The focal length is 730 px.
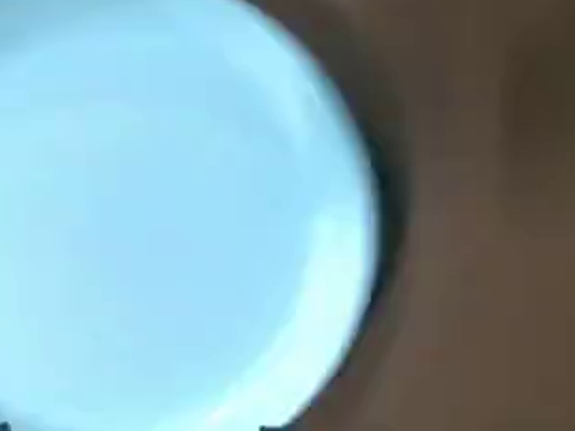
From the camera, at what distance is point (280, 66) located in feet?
0.749

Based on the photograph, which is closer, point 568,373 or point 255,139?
point 255,139

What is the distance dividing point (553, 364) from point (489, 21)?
131 millimetres

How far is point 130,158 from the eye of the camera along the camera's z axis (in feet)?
0.765

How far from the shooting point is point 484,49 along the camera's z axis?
0.246 meters

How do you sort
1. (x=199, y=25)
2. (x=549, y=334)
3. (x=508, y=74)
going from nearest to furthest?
(x=199, y=25), (x=508, y=74), (x=549, y=334)

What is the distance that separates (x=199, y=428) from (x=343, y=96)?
12.9cm

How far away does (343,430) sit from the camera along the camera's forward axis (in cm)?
28.3

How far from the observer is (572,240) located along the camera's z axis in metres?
0.275

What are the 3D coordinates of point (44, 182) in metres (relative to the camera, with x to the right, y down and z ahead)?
(-0.080, -0.011, 0.230)

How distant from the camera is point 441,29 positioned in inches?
9.50

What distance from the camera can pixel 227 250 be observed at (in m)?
0.250

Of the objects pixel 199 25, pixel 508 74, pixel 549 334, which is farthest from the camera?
pixel 549 334

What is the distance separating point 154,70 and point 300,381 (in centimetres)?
12.0

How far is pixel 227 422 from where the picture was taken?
26.5cm

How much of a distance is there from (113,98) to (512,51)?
5.15 inches

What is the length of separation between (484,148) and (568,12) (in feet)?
0.165

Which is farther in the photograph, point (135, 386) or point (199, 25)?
point (135, 386)

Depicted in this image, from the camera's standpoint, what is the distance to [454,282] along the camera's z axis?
0.271m

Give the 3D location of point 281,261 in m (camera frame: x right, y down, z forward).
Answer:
(-0.003, 0.016, 0.255)

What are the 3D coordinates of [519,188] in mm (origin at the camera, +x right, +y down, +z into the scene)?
(79, -10, 265)

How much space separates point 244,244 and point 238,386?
5.4 cm
